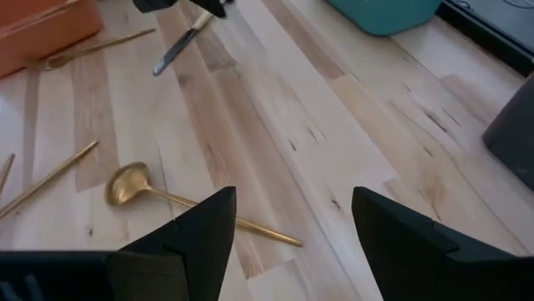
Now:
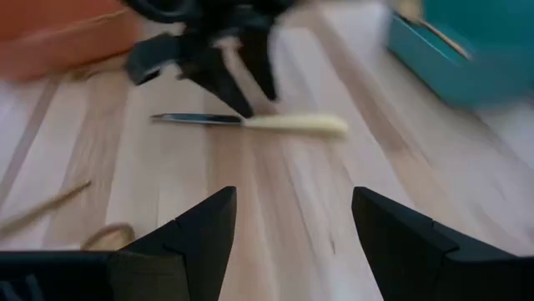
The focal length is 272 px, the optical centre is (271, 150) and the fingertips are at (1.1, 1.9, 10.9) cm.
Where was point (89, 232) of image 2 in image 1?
[109, 175]
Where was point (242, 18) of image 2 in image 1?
out of view
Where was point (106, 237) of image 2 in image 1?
[122, 174]
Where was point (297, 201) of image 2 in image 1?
[263, 123]
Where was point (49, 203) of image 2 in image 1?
[70, 162]
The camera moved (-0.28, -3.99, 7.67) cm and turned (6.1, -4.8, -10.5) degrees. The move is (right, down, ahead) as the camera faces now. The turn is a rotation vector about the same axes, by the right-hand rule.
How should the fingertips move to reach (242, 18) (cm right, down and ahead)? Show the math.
In image 1: out of view, so can't triangulate
Estimated depth ≈ 24.5 cm
Right of the camera = (x - centre x) × depth / focal length = (242 - 271) × 24.5 / 272 = -2.6 cm
Down from the camera = (y - centre y) × depth / focal length = (18 - 150) × 24.5 / 272 = -11.9 cm
From the fingertips = (right, down, depth) - fingertips = (-2.6, -11.9, 24.5) - (1.1, 1.9, 10.9) = (-3.7, -13.8, 13.6) cm
Would closing now pinch that exact spot? no
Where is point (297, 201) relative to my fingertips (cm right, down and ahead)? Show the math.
In image 1: (263, 123)
Lens distortion: small
With the camera's turn undone = (263, 123) rotated by (-6.1, 4.8, 10.5) degrees = (288, 153)
Disparity in y = 153 - 201 = -48 px
Pixels from centre = 153 - 150 = 3 px
Depth = (focal length × move down - pixels from centre × move ahead) / disparity = (272 × (-3.99) - 3 × 7.67) / (-48) = (-1085.28 - 23.01) / (-48) = -1108.29 / (-48) = 23.1 cm
Right of the camera = (x - centre x) × depth / focal length = (297 - 271) × 23.1 / 272 = 2.2 cm
Down from the camera = (y - centre y) × depth / focal length = (201 - 150) × 23.1 / 272 = 4.3 cm
From the fingertips = (right, down, depth) - fingertips = (2.2, 4.3, 23.1) - (1.1, 1.9, 10.9) = (1.1, 2.4, 12.2) cm
Would closing now pinch that exact spot? no
